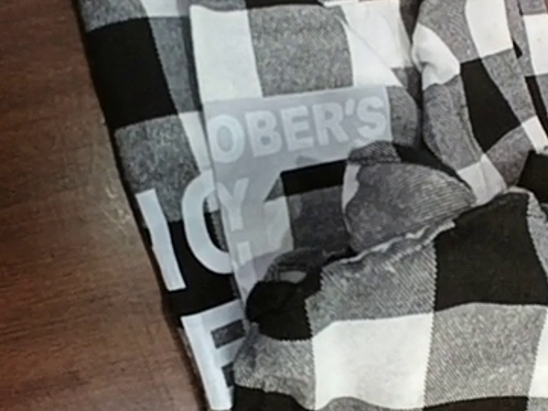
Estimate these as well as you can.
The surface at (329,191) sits 0.19 m from the camera.
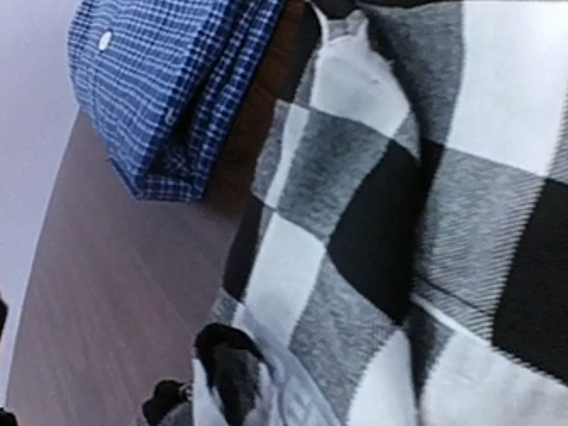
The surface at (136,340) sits 0.30 m from the camera.
